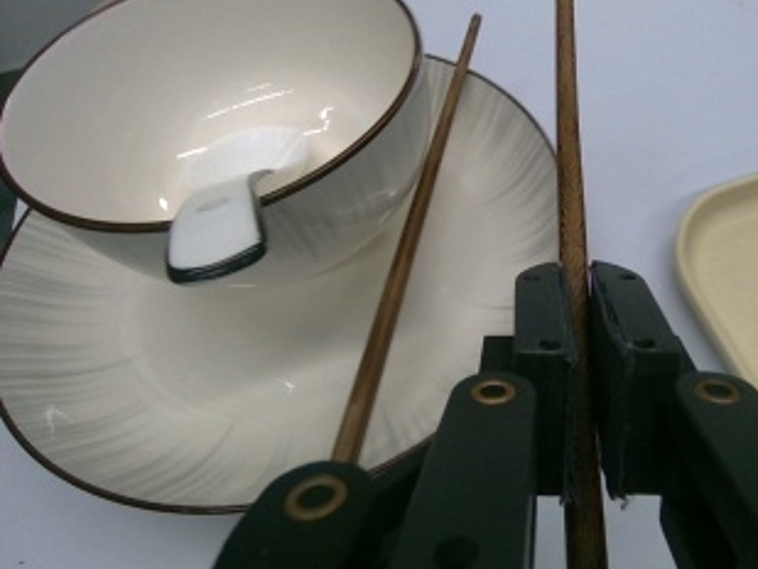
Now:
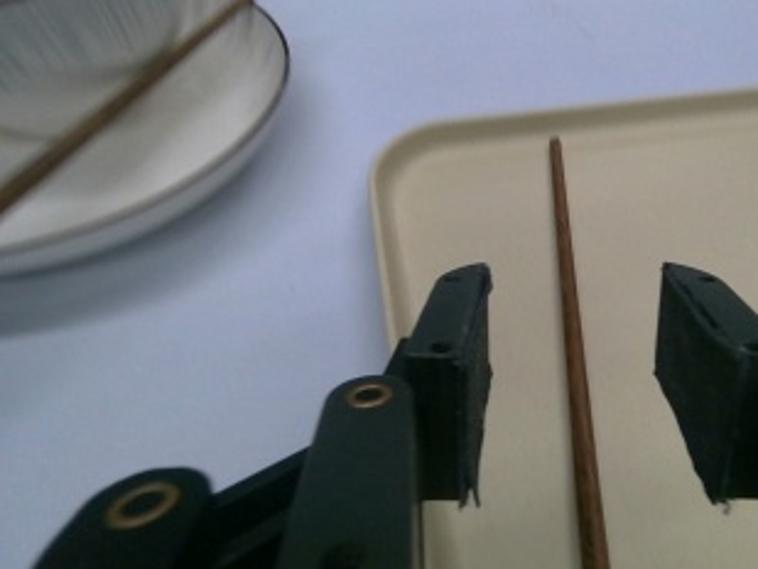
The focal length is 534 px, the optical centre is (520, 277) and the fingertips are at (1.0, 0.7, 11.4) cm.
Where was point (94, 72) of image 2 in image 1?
[388, 201]
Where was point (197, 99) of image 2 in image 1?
[453, 179]
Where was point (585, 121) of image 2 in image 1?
out of view
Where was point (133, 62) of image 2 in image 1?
[414, 177]
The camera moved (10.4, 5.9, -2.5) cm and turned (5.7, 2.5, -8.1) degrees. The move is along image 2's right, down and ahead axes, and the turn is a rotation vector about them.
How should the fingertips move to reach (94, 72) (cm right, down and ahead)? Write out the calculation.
Match in image 1: (388, 201)
Lens distortion: small
Without the rotation = (388, 201) rotated by (-5.7, -2.5, 8.1) degrees = (373, 234)
Disparity in x = 373 − 94 = 279 px
Pixels from centre = 373 − 520 = -147 px
Depth = (focal length × move right − pixels from centre × move ahead) / disparity = (534 × 10.4 − (-147) × (-2.5)) / 279 = (5553.6 − 367.5) / 279 = 5186.1 / 279 = 18.6 cm
Right of the camera ≈ -15.0 cm
Down from the camera ≈ -7.2 cm
From the fingertips = (right, down, depth) − fingertips = (-15.0, -7.2, 18.6) − (1.0, 0.7, 11.4) = (-16.0, -7.9, 7.2) cm
Would the fingertips close on that exact spot? no
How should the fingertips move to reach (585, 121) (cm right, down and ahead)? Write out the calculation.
Match in image 1: out of view, so can't triangulate
Depth by eye ≈ 24.3 cm
Right of the camera = (x − centre x) × depth / focal length = (585 − 520) × 24.3 / 534 = 3.0 cm
Down from the camera = (y − centre y) × depth / focal length = (121 − 277) × 24.3 / 534 = -7.1 cm
From the fingertips = (right, down, depth) − fingertips = (3.0, -7.1, 24.3) − (1.0, 0.7, 11.4) = (2.0, -7.8, 12.9) cm
Would the fingertips close on that exact spot? no
